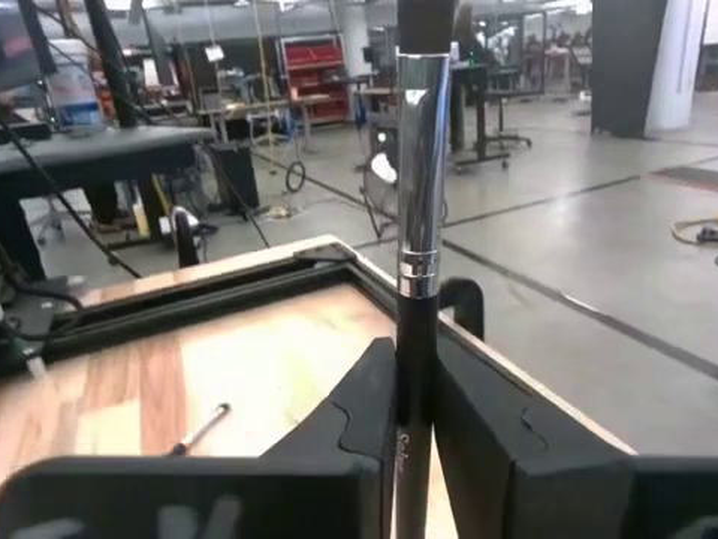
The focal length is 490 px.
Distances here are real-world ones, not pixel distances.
(1) Calculate the distance from point column 26, row 294 to point column 311, row 234.
Solution: Approximately 2.84 meters
(2) Could you estimate how far point column 26, row 294 is from the camera?
Solution: Approximately 0.48 meters
(3) Quick check: how far is point column 705, row 449 from point column 151, row 436?
Solution: Approximately 1.54 meters
